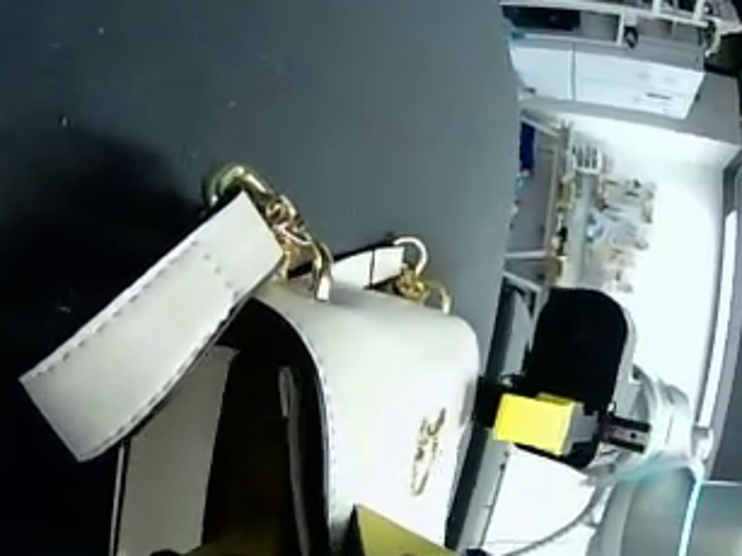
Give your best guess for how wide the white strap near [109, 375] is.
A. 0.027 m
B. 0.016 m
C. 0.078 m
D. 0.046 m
B.
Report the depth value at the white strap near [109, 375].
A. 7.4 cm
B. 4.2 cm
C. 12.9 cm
A.
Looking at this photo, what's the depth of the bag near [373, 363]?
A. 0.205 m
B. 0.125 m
B.
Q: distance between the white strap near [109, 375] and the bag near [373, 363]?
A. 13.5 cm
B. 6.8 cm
B.
